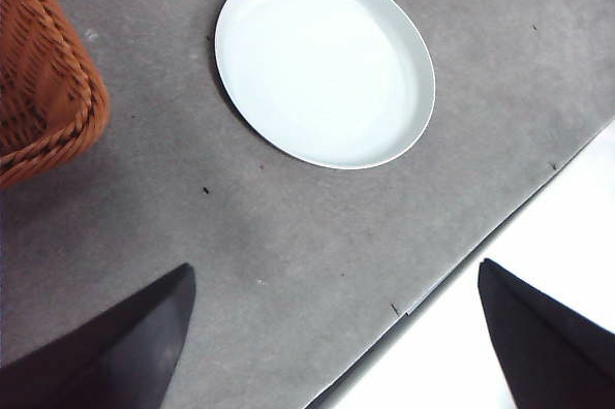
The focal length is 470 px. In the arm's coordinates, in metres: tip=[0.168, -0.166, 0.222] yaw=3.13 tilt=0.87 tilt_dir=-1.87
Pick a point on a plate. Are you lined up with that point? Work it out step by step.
Plate: pixel (323, 63)
Where the gripper would land if lowered vertically: (238, 346)
Gap right in the image: about 0.047 m
Gap up in the image: about 0.221 m
Image right, in the arm's axes = (cos(yaw), sin(yaw)) = (cos(3.13), sin(3.13)) = (-1.000, 0.012)
Image up, in the arm's axes = (-sin(yaw), cos(yaw)) = (-0.012, -1.000)
Move = gap right * image right + gap up * image up = 0.047 * (-1.000, 0.012) + 0.221 * (-0.012, -1.000) = (-0.050, -0.220) m
New position = tip + move = (0.168, -0.166) + (-0.050, -0.220) = (0.118, -0.386) m
Length of the move = sqrt((-0.050)^2 + (-0.220)^2) = 0.226 m
Lined up (within 0.02 m)? 0.226 >= 0.02, so no
